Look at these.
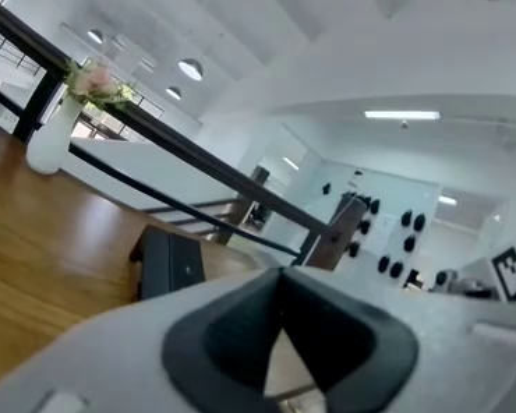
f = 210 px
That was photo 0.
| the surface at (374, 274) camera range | 2.99 m |
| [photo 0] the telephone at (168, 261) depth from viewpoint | 0.38 m |
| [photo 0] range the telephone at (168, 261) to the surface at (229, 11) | 4.79 m |
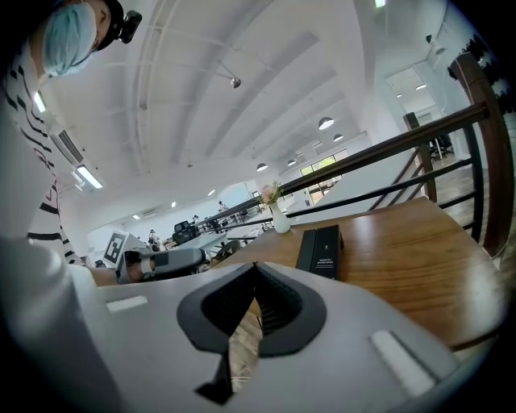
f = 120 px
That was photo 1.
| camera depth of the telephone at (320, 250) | 0.34 m |
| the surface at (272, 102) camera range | 3.39 m |
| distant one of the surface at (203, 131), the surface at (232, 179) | the surface at (232, 179) |
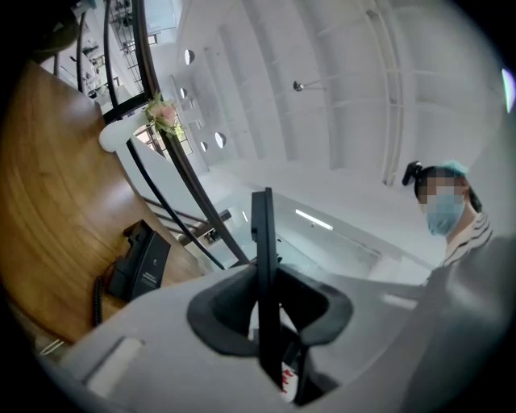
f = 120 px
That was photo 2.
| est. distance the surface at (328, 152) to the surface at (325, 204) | 1.69 m |
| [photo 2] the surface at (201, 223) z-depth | 2.32 m |
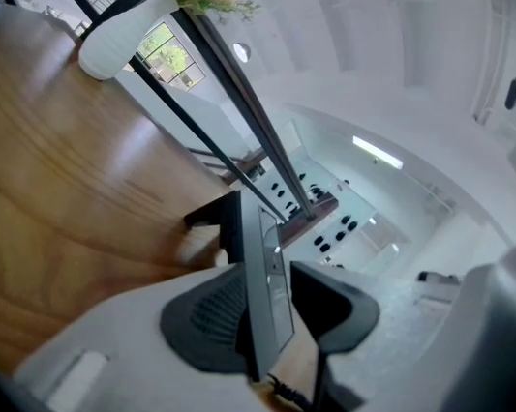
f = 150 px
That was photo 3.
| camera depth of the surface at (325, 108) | 2.00 m |
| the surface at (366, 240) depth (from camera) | 3.34 m |
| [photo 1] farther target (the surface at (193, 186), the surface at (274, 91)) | the surface at (193, 186) |
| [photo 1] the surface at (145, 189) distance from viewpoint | 4.41 m |
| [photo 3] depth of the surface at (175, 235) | 0.20 m |
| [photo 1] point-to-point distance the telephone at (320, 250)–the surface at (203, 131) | 4.77 m |
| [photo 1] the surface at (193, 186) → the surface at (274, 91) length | 5.00 m |
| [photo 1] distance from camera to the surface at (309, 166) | 6.29 m |
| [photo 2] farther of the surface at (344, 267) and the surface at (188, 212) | the surface at (344, 267) |
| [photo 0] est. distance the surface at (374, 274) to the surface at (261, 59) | 4.84 m |
